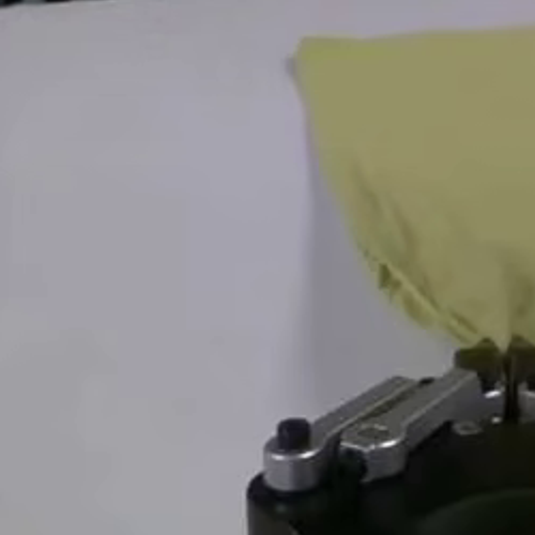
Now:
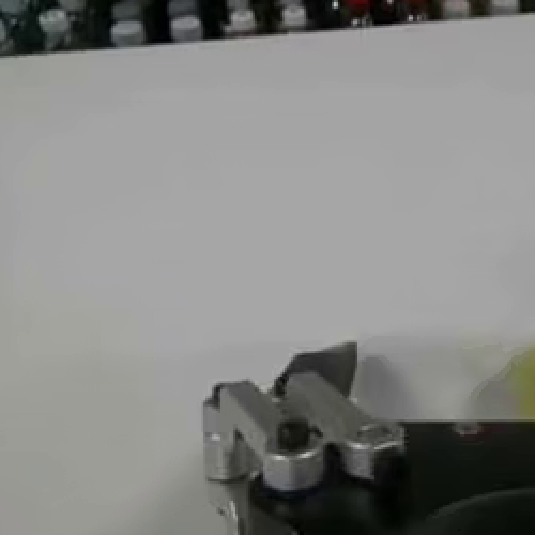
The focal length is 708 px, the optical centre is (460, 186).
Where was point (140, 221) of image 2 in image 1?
[106, 82]
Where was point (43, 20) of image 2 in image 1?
hidden
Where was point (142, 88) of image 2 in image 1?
[102, 22]
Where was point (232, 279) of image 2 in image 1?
[157, 103]
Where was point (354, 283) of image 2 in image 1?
[223, 102]
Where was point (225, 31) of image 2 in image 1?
hidden
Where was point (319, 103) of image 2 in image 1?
[212, 26]
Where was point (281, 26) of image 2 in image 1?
hidden
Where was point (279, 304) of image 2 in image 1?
[182, 111]
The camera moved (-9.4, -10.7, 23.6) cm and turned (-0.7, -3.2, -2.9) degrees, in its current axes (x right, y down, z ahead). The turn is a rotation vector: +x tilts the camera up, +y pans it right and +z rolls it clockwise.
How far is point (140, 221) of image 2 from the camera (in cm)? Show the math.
Same point in image 1: (106, 82)
Lens distortion: small
Without the rotation = (106, 82) rotated by (0.7, 3.2, 2.9) degrees = (159, 60)
Disparity in y = 60 - 221 = -161 px
Pixels from centre = 60 - 186 = -126 px
Depth = (focal length · move down - pixels from centre · move ahead) / disparity = (708 · (-10.7) - (-126) · 23.6) / (-161) = (-7575.6 - (-2973.6)) / (-161) = -4602 / (-161) = 28.6 cm
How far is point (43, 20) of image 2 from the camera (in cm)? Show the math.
Same point in image 1: hidden, so can't triangulate
Depth ≈ 87.7 cm
